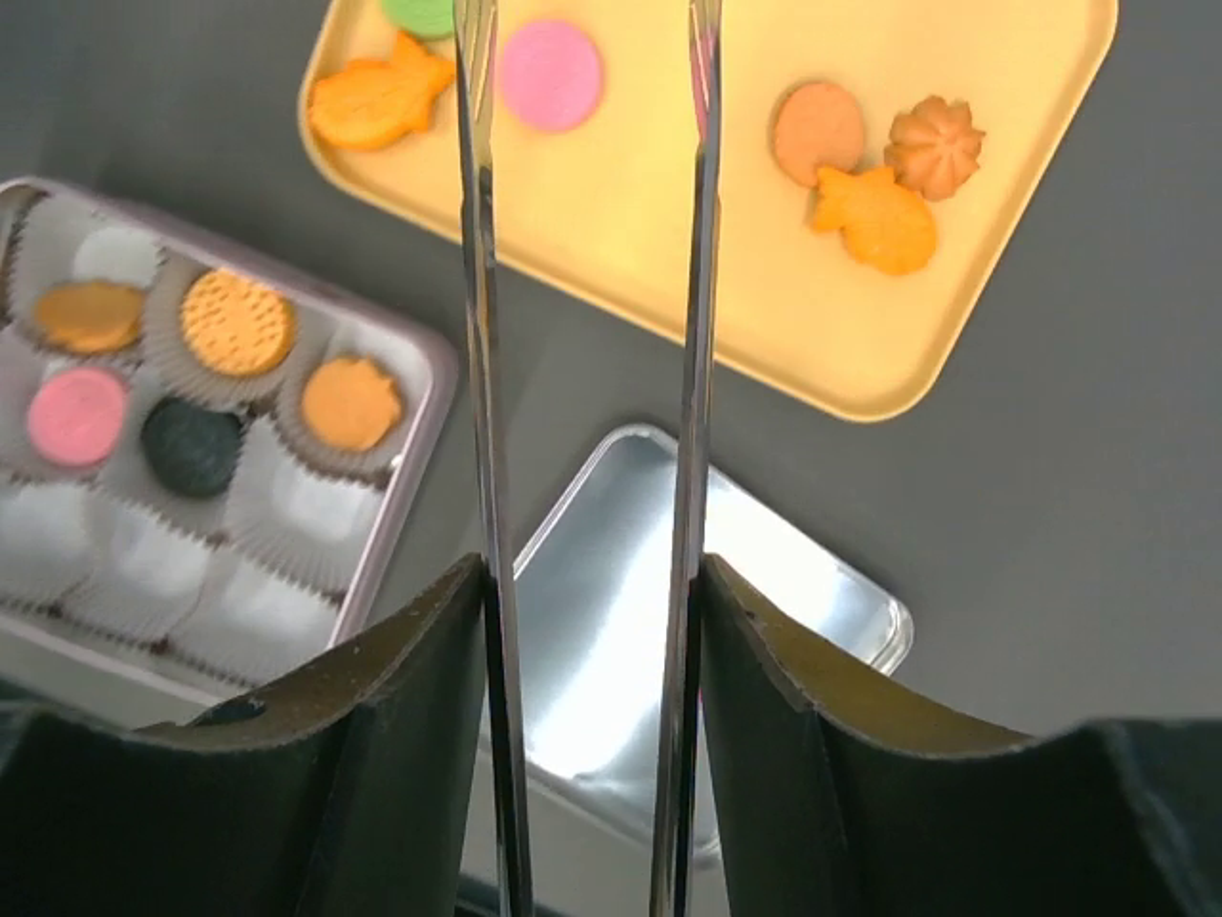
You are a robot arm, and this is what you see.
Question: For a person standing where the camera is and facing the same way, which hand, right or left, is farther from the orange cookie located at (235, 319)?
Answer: right

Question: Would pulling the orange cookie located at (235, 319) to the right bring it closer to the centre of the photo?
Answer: yes

